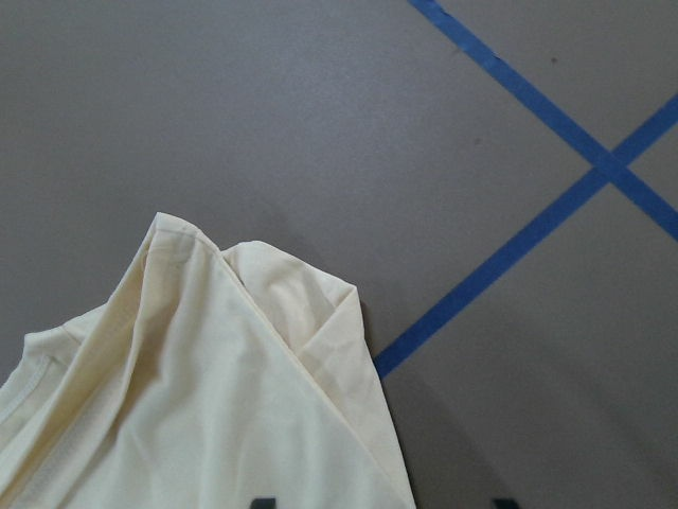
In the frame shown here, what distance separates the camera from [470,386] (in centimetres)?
22.5

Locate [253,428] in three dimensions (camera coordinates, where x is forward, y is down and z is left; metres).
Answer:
(0.229, 0.082, 0.040)

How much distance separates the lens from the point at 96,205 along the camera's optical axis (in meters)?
0.29

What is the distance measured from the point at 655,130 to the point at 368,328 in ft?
0.54

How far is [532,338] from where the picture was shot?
223 mm

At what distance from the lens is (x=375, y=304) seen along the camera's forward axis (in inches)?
9.56

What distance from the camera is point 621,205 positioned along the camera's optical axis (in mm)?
224

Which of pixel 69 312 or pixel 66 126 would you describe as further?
pixel 66 126

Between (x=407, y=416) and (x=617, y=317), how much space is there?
104mm

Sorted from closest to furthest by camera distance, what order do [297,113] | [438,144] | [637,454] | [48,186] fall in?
[637,454] → [438,144] → [297,113] → [48,186]

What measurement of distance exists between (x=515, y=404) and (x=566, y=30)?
7.26 inches

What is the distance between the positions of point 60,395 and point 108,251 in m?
0.08

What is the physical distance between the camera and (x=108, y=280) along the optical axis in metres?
0.28

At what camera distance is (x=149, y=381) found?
24.9cm

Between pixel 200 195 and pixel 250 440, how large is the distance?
5.23 inches

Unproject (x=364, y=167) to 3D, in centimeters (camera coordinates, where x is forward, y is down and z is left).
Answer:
(25.5, -4.5, -1.3)

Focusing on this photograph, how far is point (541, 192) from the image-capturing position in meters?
0.23

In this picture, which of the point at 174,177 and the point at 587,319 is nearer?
the point at 587,319

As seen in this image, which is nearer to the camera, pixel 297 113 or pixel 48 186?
pixel 297 113

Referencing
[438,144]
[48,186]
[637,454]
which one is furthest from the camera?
[48,186]

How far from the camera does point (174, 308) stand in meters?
0.25

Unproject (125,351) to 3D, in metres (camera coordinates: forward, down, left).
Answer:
(0.253, 0.051, 0.111)

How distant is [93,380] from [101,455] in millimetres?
39
